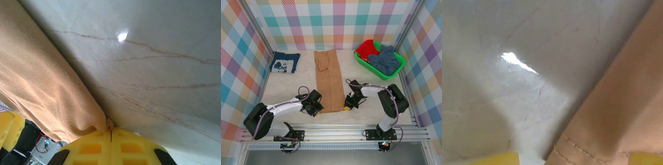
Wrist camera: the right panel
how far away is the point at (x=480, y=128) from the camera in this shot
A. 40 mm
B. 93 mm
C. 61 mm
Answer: B. 93 mm
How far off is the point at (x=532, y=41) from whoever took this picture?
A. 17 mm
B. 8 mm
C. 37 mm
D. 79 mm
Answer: D. 79 mm
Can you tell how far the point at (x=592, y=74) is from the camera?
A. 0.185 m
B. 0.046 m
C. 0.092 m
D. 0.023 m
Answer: C. 0.092 m
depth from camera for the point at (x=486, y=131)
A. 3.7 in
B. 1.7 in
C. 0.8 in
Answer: A. 3.7 in
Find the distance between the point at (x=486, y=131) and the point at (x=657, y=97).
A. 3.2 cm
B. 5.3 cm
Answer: B. 5.3 cm
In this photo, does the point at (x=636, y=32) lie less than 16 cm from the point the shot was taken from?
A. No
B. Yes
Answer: B. Yes
